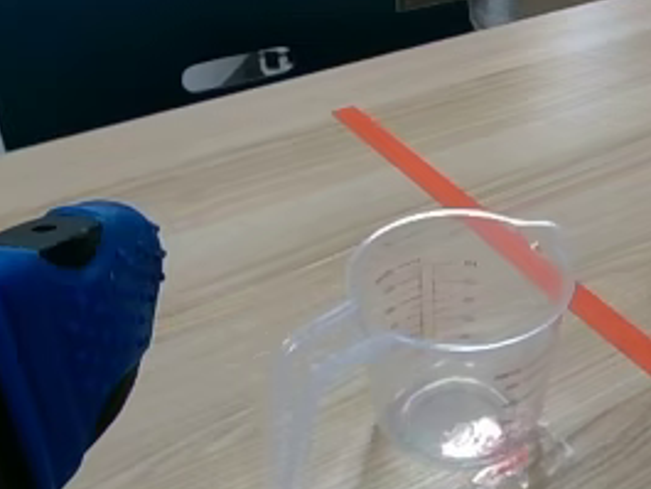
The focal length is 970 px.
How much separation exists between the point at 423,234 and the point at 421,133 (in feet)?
0.821

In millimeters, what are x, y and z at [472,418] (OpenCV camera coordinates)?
(61, 72, 392)

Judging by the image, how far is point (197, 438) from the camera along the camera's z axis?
44.6 cm

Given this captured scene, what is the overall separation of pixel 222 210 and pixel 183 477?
212 mm

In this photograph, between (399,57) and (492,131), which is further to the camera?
(399,57)

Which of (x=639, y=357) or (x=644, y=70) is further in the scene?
(x=644, y=70)

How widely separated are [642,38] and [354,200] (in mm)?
345

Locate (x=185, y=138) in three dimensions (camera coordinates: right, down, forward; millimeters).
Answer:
(-93, -71, 675)

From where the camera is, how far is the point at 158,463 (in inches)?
17.11

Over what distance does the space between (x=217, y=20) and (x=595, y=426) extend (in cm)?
58.3

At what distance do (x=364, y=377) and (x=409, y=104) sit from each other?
0.291 m

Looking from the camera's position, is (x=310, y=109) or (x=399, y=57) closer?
(x=310, y=109)

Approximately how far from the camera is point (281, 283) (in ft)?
1.761

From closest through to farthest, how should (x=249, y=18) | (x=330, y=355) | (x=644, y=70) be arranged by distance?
1. (x=330, y=355)
2. (x=644, y=70)
3. (x=249, y=18)

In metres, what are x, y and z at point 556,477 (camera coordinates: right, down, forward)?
(0.100, 0.102, 0.410)

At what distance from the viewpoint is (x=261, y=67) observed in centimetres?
96.2

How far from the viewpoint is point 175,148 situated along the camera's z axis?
663 millimetres

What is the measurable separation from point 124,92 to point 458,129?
0.323 metres

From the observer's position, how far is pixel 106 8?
0.834m

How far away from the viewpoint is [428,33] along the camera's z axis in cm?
96.1

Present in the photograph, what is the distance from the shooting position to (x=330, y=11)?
3.064ft

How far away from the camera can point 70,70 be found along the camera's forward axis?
0.821 metres

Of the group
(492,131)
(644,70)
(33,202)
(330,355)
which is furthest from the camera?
(644,70)
